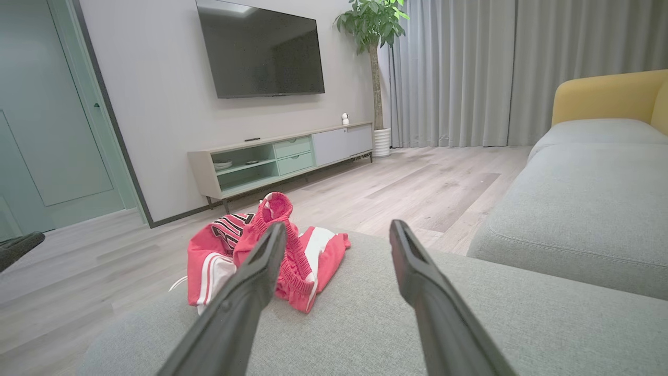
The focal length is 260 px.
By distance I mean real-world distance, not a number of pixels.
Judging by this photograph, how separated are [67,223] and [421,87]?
14.136ft

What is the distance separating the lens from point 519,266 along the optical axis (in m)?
0.50

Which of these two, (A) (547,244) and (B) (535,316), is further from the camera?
(A) (547,244)

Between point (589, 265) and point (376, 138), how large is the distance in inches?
124.67

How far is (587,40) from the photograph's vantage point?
240.1 cm

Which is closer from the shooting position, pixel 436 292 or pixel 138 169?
pixel 436 292

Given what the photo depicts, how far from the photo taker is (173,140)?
196.1 cm

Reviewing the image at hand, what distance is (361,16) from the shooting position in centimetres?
292.5

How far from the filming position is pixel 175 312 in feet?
1.27

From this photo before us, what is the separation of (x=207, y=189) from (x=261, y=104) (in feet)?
3.22

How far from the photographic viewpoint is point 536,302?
0.29 m

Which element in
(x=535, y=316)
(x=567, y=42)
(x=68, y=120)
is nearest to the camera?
(x=535, y=316)

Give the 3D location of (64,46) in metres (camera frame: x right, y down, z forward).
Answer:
(-2.259, -1.357, 2.003)

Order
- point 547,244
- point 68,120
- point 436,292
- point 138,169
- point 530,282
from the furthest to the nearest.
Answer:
point 68,120
point 138,169
point 547,244
point 530,282
point 436,292

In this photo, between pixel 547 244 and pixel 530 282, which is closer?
pixel 530 282

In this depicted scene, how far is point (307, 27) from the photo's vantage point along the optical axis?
259.3 cm

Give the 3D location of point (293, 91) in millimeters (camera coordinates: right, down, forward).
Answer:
(-412, -1181, 2588)

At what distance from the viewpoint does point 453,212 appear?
4.855 ft

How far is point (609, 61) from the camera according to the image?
2342 mm

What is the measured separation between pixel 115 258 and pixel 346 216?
141.0 cm

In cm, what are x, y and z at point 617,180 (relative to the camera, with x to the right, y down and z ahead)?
(74.0, -7.4, 63.9)

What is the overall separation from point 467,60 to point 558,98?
139.1cm

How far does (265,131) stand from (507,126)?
285.4cm
